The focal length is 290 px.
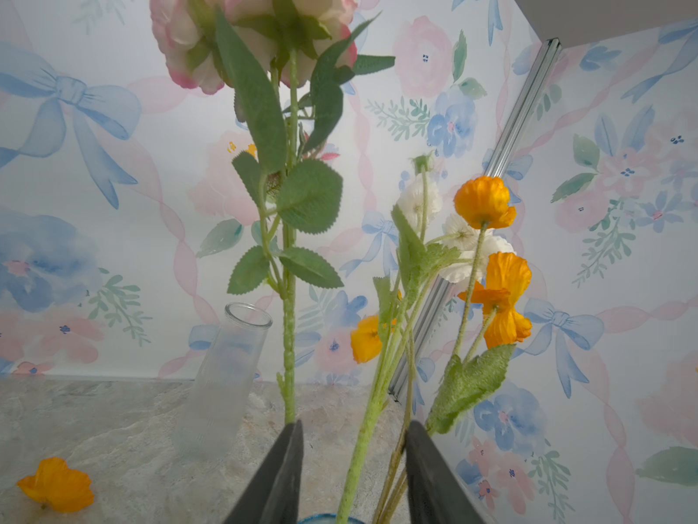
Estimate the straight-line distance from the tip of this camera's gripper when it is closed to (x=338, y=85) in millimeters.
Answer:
158

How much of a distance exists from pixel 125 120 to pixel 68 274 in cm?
22.6

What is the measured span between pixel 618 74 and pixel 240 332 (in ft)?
2.870

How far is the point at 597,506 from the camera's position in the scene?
1.590 feet

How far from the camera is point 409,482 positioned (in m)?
0.087

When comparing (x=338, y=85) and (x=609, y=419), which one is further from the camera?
(x=609, y=419)

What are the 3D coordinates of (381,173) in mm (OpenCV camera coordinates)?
(71, -181, 645)

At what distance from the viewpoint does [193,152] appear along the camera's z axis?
0.467 m

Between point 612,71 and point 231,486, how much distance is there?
101.2 cm

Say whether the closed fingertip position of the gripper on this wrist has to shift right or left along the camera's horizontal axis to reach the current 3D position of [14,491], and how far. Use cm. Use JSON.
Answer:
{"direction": "left", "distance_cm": 34.4}

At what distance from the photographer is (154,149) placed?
442mm

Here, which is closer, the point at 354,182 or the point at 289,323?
the point at 289,323

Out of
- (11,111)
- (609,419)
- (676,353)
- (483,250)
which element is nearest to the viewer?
(483,250)

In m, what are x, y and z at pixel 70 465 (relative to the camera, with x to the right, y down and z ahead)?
(-0.325, 0.222, 0.341)

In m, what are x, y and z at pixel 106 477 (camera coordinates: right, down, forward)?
(-0.288, 0.239, 0.344)

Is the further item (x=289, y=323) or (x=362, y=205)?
(x=362, y=205)

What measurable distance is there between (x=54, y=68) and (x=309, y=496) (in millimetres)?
631

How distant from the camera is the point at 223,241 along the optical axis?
0.528m

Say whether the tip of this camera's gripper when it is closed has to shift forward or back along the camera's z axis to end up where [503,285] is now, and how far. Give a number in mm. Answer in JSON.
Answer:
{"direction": "forward", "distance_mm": 130}

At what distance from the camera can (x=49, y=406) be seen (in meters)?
0.393

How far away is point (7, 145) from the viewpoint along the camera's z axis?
1.212 feet

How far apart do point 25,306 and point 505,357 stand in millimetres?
604

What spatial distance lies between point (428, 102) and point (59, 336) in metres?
0.776

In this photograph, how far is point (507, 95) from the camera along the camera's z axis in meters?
0.745

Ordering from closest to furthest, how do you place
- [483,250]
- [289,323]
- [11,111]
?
[289,323], [483,250], [11,111]

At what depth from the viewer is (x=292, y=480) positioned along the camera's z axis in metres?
0.076

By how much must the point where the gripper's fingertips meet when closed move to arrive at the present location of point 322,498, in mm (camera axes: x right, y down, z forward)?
(-40, 279, 340)
